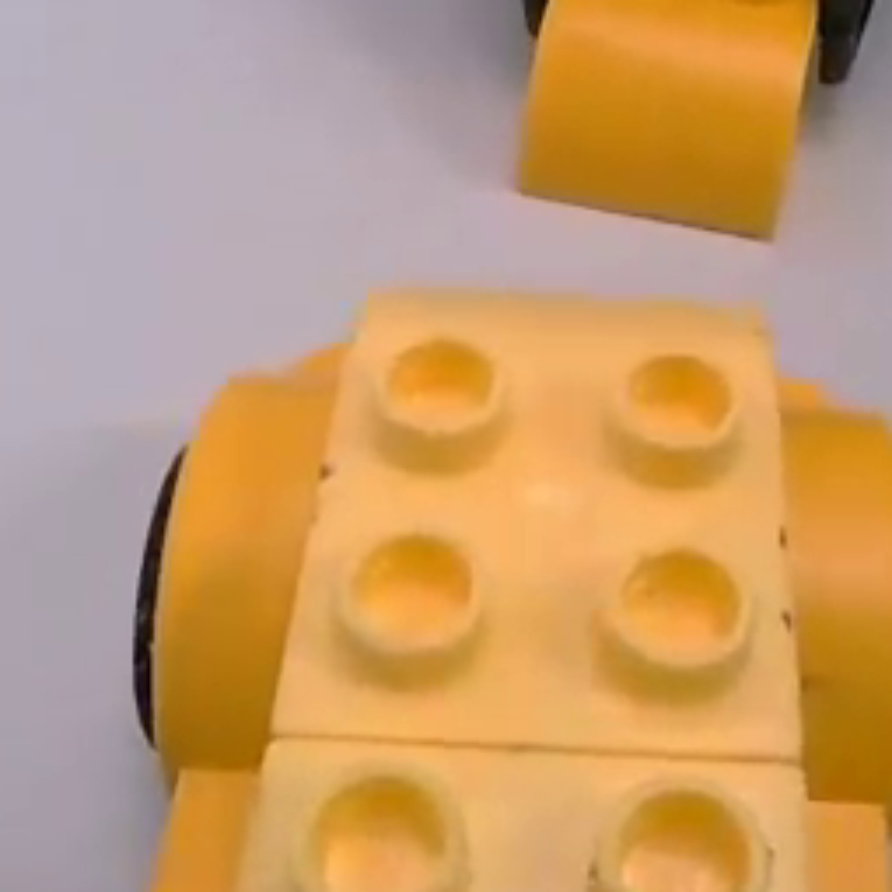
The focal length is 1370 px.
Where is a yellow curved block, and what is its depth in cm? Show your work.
Location: (680, 15)
Opposite edges: (546, 11), (811, 59)
Apparent span = sqrt((811 - 546)^2 + (59 - 11)^2) = 269 px
Real span: about 3.2 cm
Depth = focal length * real span / apparent span = 1370 * 3.2 / 269 = 16.3 cm
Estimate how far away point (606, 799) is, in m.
0.079
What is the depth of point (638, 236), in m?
0.167
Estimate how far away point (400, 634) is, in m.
0.082
